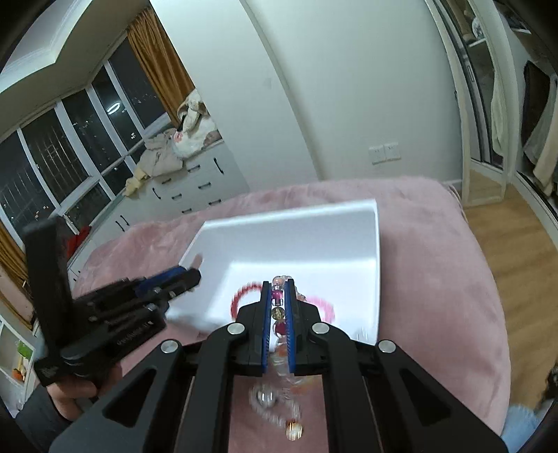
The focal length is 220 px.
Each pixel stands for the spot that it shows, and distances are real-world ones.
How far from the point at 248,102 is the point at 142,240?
738 millimetres

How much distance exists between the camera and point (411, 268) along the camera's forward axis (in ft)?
0.80

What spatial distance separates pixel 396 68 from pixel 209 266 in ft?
3.62

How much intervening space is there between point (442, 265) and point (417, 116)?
3.233ft

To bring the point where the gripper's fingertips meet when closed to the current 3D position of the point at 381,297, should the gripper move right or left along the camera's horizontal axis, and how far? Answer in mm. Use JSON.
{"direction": "right", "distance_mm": 129}

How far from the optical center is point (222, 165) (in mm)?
1460

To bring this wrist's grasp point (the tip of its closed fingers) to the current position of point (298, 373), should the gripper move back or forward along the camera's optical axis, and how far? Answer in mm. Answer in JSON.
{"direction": "back", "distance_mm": 61}

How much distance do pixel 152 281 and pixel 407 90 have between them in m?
1.18

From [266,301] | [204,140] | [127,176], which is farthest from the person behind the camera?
[127,176]

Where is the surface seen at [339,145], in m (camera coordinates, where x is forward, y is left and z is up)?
(1.029, -0.317, 0.452)

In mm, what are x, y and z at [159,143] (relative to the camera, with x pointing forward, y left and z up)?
(1580, 1058, 794)

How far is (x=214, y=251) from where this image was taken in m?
0.39

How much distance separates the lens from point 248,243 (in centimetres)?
35.4

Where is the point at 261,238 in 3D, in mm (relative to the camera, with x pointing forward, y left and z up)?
(335, 26, -10)

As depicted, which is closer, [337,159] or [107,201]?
[337,159]

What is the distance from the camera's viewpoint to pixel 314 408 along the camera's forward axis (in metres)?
0.18

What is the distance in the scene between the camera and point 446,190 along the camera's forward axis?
1.088ft

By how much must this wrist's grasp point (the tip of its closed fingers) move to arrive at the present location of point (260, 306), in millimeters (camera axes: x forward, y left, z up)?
(-28, 10, 0)

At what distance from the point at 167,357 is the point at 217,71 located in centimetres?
104.5

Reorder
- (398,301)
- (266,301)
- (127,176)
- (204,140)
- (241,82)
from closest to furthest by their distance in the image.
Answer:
(266,301), (398,301), (241,82), (204,140), (127,176)

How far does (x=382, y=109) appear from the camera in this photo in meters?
0.84

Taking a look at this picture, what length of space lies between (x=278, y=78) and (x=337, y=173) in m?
0.62

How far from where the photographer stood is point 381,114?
0.85 metres

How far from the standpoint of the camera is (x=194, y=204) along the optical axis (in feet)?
5.87

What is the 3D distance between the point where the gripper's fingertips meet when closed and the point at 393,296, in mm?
181

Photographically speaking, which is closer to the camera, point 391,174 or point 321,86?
point 321,86

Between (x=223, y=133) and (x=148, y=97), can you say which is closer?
(x=223, y=133)
